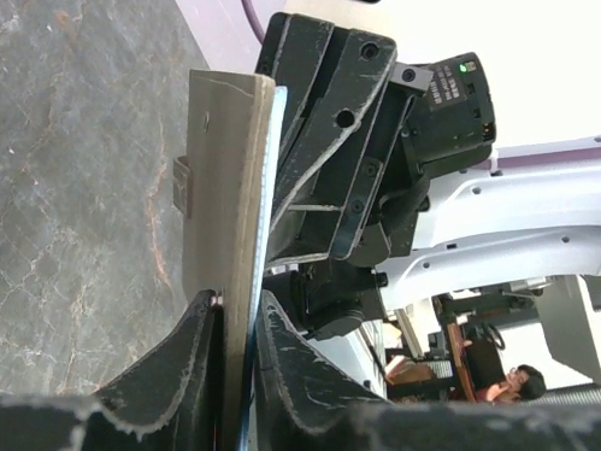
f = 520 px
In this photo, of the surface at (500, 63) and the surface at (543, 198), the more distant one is the surface at (500, 63).
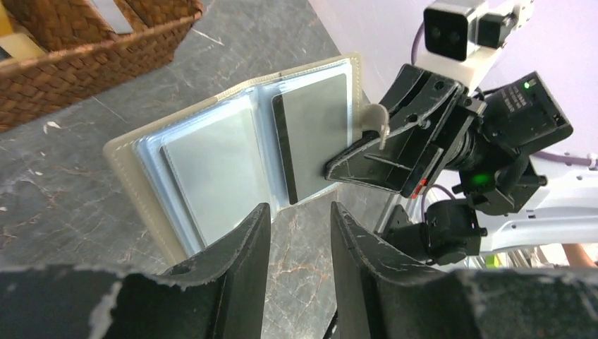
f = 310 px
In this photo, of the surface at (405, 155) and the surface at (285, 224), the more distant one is the surface at (285, 224).
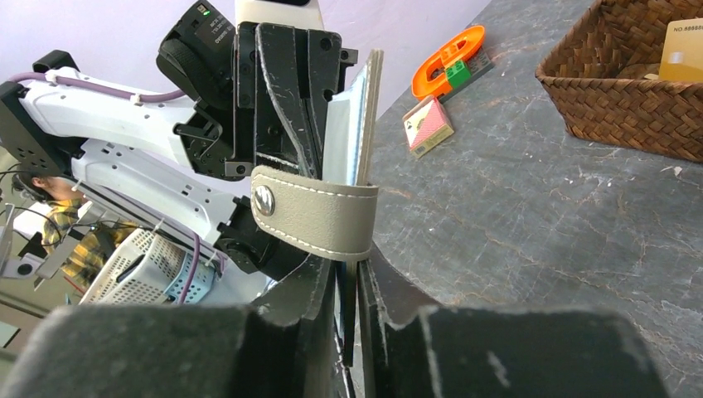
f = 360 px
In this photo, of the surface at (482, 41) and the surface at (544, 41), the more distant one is the surface at (482, 41).
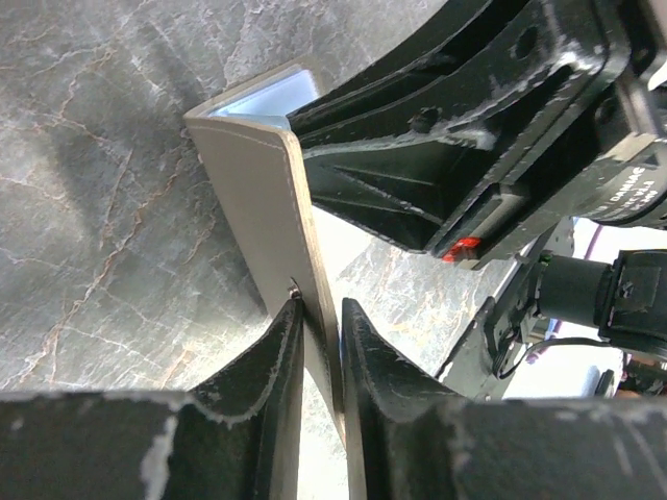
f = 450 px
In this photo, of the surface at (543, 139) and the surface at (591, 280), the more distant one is the surface at (591, 280).
